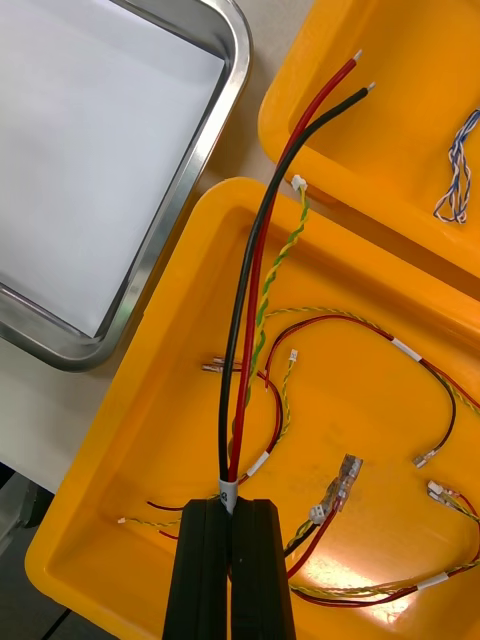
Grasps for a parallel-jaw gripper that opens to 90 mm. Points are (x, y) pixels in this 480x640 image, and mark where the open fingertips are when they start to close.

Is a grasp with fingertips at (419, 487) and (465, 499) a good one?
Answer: No

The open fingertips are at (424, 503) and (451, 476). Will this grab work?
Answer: Yes

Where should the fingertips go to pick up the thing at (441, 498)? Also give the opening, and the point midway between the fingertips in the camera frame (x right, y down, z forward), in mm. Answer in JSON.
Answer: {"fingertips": [[427, 510], [457, 476]], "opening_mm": 34, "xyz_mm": [153, 126, 283]}

